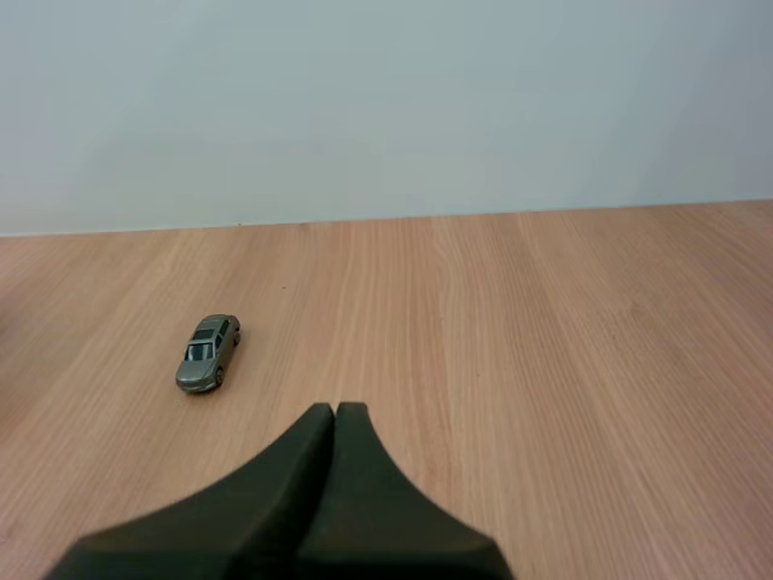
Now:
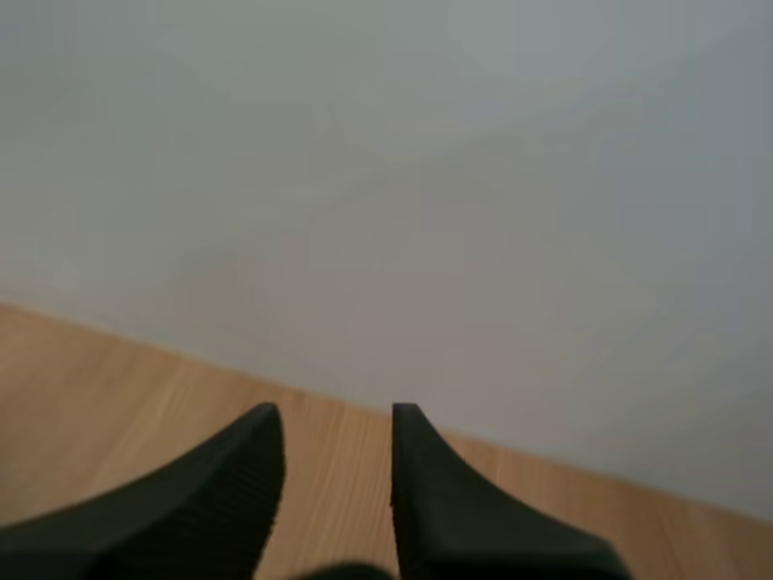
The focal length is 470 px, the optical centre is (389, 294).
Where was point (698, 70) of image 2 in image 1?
out of view
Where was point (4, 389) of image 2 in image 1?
[6, 281]
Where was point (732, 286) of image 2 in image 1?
out of view
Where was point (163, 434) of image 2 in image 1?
[173, 274]
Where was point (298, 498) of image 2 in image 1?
[323, 282]
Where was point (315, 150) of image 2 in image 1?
out of view
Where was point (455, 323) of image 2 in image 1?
[424, 56]
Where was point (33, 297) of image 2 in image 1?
[20, 217]
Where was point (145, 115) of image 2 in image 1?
out of view
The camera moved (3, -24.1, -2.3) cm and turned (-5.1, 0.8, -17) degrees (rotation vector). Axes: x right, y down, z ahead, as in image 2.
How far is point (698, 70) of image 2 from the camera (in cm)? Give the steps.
In image 1: out of view, so can't triangulate
Depth by eye ≈ 24.9 cm
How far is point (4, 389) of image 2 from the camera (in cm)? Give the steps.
In image 1: (6, 281)
Lens distortion: small
Without the rotation = (6, 281) rotated by (5.1, -0.8, 17) degrees = (16, 123)
Disparity in y = 123 − 389 = -266 px
Pixels from centre = 123 − 294 = -171 px
Depth = (focal length × move down − pixels from centre × move ahead) ÷ disparity = (470 × (-24.1) − (-171) × (-2.3)) ÷ (-266) = (-11327 − 393.3) ÷ (-266) = -11720.3 ÷ (-266) = 44.1 cm
